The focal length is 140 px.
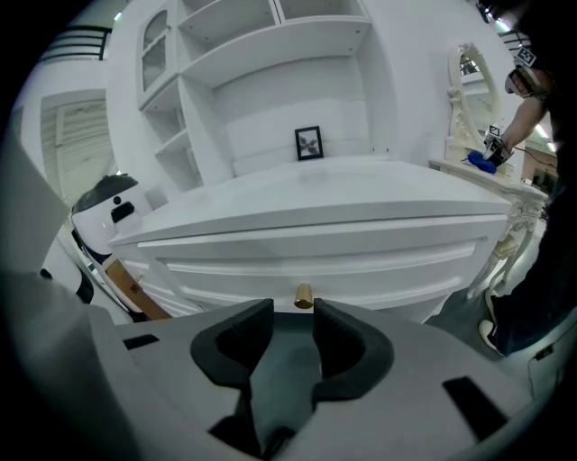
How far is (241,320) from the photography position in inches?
2.61

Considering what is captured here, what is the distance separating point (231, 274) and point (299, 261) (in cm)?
8.9

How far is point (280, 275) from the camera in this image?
146 mm

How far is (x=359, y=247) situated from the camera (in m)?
0.112

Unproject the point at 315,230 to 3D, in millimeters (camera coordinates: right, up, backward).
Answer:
(19, 2, -110)

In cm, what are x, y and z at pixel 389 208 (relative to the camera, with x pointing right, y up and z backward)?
(7.8, 1.9, -9.4)

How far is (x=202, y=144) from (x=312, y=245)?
0.649m

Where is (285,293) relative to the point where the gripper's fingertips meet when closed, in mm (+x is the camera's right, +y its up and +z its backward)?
(0, -24, -57)

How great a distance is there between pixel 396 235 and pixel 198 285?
279mm

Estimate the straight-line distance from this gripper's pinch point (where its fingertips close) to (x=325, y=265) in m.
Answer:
0.056

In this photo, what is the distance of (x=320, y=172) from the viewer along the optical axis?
0.272m

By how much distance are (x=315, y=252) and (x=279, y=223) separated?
0.137ft

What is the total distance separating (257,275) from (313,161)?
51.7 centimetres

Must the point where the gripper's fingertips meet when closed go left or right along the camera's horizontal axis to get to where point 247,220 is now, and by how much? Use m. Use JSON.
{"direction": "left", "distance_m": 0.032}

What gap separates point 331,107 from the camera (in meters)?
0.487

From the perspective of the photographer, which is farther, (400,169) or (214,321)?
(400,169)

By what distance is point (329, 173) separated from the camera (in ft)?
0.804

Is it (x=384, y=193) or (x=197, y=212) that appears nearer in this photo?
(x=384, y=193)

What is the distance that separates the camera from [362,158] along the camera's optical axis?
1.491ft

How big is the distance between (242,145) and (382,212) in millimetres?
766

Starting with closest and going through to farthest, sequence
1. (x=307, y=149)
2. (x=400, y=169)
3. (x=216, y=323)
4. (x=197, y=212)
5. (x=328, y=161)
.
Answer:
(x=216, y=323) < (x=197, y=212) < (x=400, y=169) < (x=328, y=161) < (x=307, y=149)

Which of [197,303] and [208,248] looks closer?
[208,248]

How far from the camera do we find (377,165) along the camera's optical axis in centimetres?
29.4

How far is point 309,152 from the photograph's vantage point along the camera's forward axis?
0.576m

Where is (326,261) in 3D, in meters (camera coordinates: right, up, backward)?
(0.036, -0.030, -0.136)

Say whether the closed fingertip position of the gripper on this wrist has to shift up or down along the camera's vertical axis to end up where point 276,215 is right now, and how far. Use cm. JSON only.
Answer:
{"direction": "up", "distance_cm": 6.7}

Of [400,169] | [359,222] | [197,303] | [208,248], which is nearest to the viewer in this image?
[359,222]
